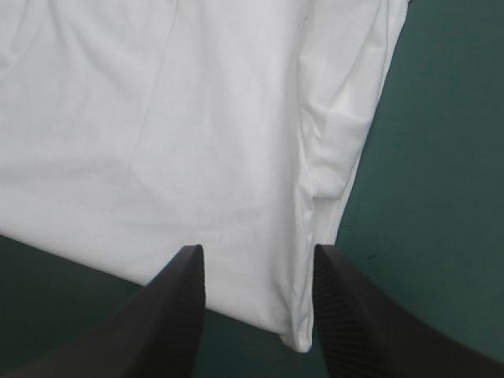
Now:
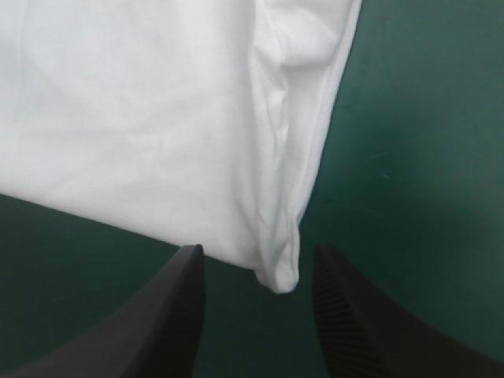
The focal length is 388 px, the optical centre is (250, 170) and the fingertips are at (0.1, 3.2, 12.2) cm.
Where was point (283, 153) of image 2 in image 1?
[309, 250]
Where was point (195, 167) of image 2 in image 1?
[245, 256]
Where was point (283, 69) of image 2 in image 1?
[313, 199]
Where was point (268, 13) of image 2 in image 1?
[307, 166]
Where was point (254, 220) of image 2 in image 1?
[288, 294]
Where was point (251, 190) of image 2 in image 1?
[286, 273]
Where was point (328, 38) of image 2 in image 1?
[339, 184]
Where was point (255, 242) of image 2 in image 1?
[287, 310]
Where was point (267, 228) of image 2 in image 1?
[297, 299]
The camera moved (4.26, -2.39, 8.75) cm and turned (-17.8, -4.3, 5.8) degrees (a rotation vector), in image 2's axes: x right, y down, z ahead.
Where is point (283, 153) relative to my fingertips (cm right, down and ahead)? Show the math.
In image 1: (309, 250)
Lens distortion: small
Without the rotation = (309, 250) rotated by (17.8, 4.3, -5.8) degrees = (340, 121)
Parallax in x = 340 - 283 = 57 px
Pixels from centre = 340 - 250 = 90 px
Depth = (focal length · move right - pixels from centre · move ahead) / parallax = (388 · 4.26 - 90 · 8.75) / 57 = (1652.88 - 787.5) / 57 = 865.38 / 57 = 15.2 cm
Right of the camera = (x - centre x) · depth / focal length = (283 - 250) · 15.2 / 388 = 1.3 cm
Down from the camera = (y - centre y) · depth / focal length = (153 - 170) · 15.2 / 388 = -0.7 cm
Offset = (right, down, depth) - fingertips = (1.3, -0.7, 15.2) - (0.1, 3.2, 12.2) = (1.2, -3.9, 3.0) cm
Is that point where the fingertips would close? no
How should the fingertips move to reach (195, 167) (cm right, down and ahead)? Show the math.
In image 1: (245, 256)
Lens distortion: small
Without the rotation = (245, 256) rotated by (17.8, 4.3, -5.8) degrees = (277, 133)
Parallax in x = 277 - 195 = 82 px
Pixels from centre = 277 - 250 = 27 px
Depth = (focal length · move right - pixels from centre · move ahead) / parallax = (388 · 4.26 - 27 · 8.75) / 82 = (1652.88 - 236.25) / 82 = 1416.63 / 82 = 17.3 cm
Right of the camera = (x - centre x) · depth / focal length = (195 - 250) · 17.3 / 388 = -2.5 cm
Down from the camera = (y - centre y) · depth / focal length = (167 - 170) · 17.3 / 388 = -0.1 cm
Offset = (right, down, depth) - fingertips = (-2.5, -0.1, 17.3) - (0.1, 3.2, 12.2) = (-2.6, -3.3, 5.1) cm
Is that point where the fingertips would close? no
